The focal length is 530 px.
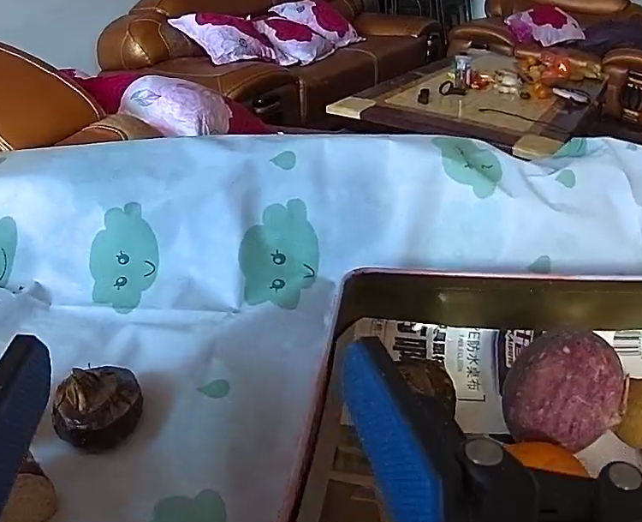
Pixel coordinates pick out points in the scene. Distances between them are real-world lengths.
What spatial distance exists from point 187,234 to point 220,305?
4.6cm

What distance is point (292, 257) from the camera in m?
0.290

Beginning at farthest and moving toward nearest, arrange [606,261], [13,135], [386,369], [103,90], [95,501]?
[103,90] > [13,135] > [606,261] > [95,501] > [386,369]

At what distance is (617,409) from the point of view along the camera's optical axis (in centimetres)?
16.9

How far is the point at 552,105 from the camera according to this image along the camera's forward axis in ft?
5.497

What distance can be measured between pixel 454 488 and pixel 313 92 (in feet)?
7.680

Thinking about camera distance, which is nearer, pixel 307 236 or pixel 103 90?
pixel 307 236

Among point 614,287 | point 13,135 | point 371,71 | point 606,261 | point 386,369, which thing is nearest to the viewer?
point 386,369

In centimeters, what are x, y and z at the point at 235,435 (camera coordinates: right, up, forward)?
(-3.2, -7.0, 20.3)

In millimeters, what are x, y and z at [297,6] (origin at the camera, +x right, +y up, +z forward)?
(-85, 1471, 2823)

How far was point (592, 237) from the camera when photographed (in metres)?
0.273

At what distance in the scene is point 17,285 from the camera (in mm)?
283

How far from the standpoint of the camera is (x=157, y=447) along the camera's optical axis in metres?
0.196

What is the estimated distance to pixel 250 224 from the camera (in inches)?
11.37

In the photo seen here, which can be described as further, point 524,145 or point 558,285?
point 524,145

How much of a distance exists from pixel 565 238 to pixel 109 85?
4.339 feet

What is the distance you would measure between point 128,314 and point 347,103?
1.586m

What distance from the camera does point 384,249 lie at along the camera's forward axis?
0.940 feet

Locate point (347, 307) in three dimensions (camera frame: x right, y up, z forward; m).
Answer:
(0.012, -0.020, 0.228)

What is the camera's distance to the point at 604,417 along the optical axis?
6.57 inches

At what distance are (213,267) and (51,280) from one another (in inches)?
4.04

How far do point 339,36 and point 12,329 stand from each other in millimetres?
2938

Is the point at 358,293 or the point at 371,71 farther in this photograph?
the point at 371,71
